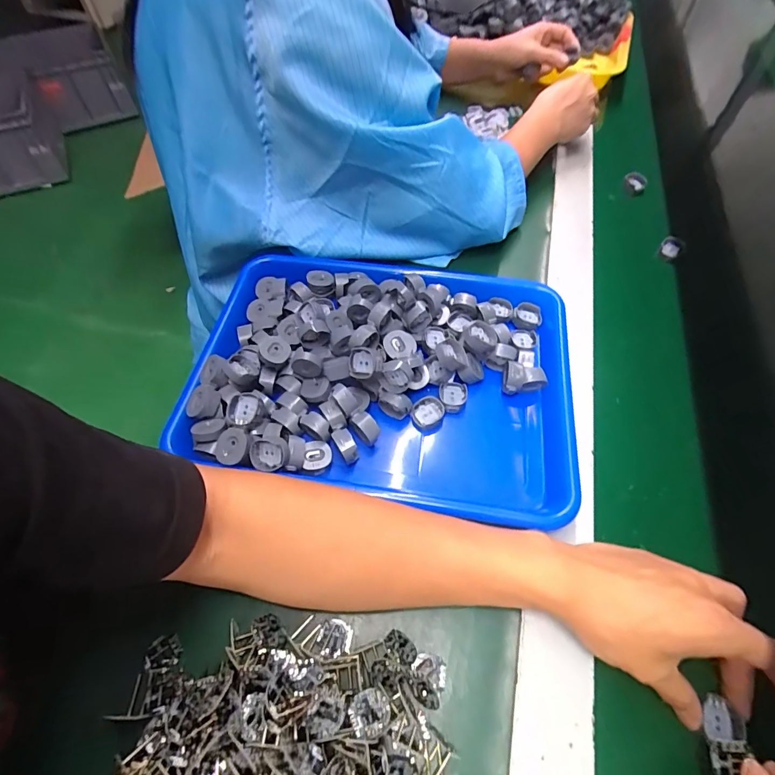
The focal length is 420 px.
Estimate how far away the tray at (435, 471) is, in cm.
38.5
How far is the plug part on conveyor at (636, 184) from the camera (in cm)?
57.3
